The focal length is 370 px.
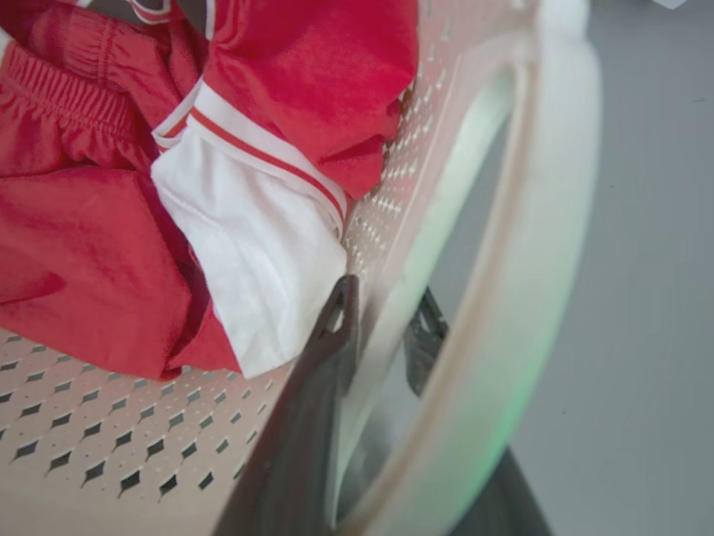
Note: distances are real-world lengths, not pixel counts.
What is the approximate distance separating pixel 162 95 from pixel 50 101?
0.054 meters

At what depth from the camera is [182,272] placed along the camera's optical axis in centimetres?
19.3

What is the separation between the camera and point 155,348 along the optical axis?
186 mm

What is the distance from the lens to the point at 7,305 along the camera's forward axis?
18.5cm

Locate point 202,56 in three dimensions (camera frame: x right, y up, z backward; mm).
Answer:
(-82, 113, -194)

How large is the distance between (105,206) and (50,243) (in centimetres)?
3.3

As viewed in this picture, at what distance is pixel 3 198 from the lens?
184mm

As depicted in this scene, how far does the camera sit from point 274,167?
17.6 centimetres

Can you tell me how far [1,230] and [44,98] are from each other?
70 mm

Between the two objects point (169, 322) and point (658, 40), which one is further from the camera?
point (658, 40)

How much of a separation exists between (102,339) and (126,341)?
0.012 meters

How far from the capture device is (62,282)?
0.190 meters

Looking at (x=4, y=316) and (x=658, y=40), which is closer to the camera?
(x=4, y=316)

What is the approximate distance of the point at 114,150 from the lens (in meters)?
0.193

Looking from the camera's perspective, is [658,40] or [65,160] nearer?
[65,160]

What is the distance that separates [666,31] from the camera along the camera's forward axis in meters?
0.419

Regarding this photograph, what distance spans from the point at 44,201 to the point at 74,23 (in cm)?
9.2

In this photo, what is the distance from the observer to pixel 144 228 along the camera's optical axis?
0.616ft

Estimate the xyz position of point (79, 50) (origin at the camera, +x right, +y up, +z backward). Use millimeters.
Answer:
(-144, 112, -187)

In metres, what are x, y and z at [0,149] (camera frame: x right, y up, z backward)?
(-0.180, 0.060, -0.183)

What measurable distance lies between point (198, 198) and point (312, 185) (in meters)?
0.052
